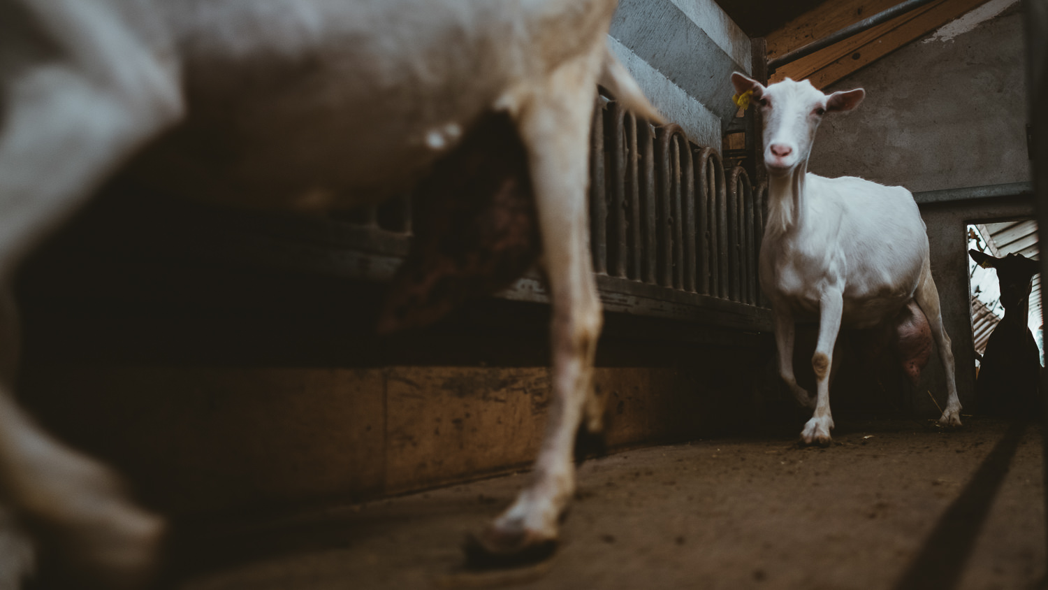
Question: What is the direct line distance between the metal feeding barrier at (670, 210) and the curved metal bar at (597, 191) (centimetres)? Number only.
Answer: 47.8

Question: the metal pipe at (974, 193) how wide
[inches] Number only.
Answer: 2.0

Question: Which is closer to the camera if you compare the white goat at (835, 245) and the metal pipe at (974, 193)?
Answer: white goat

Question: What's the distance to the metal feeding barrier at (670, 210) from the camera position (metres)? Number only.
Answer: 2.400

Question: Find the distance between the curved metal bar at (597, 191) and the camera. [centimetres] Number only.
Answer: 199.1

